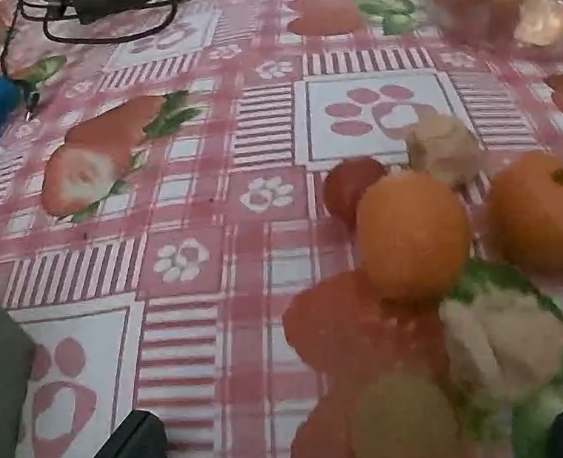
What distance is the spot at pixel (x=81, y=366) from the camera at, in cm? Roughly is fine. 13
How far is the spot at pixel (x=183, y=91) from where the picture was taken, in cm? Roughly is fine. 23
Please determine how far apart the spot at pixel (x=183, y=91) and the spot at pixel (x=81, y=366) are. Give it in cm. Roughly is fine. 15
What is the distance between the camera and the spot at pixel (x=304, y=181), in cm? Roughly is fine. 17
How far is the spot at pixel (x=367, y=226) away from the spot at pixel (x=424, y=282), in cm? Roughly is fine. 2
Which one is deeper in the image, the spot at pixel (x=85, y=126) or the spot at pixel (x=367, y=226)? spot at pixel (x=85, y=126)
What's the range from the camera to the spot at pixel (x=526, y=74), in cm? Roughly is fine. 20
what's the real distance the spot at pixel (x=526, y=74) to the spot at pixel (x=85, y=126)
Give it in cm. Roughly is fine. 23
